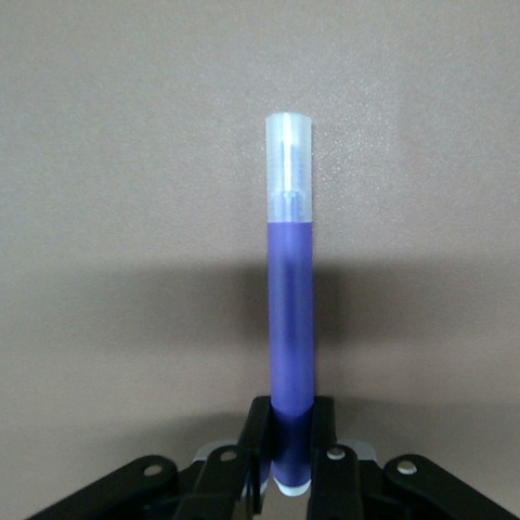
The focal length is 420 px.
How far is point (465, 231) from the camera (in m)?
0.14
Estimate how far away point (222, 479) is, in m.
0.10
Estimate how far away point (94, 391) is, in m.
0.15
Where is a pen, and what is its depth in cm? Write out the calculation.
Location: (288, 130)
Edge pixels: (288, 113), (293, 495)
Span in pixels = sqrt((293 - 288)^2 + (495 - 113)^2) = 382 px
True span ≈ 12.8 cm
Depth = focal length * true span / span in pixels = 420 * 12.8 / 382 = 14.1 cm
